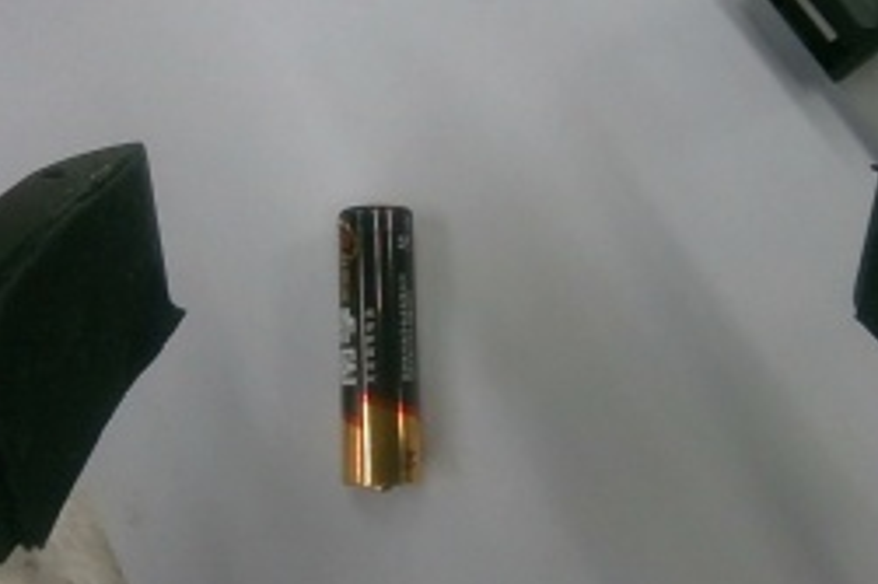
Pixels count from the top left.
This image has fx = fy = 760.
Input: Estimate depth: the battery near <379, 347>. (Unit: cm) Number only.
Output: 13.4
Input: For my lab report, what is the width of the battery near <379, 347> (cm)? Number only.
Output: 1.3
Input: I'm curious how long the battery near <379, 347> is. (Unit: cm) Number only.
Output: 4.9
